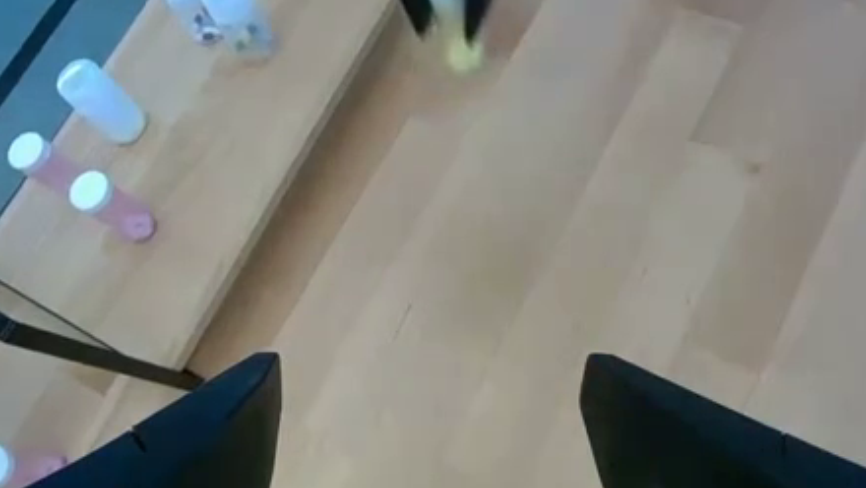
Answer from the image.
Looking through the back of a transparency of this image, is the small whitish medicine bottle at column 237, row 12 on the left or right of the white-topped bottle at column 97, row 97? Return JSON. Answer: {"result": "left"}
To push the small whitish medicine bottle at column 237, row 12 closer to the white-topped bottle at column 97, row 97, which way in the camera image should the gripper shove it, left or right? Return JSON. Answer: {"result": "left"}
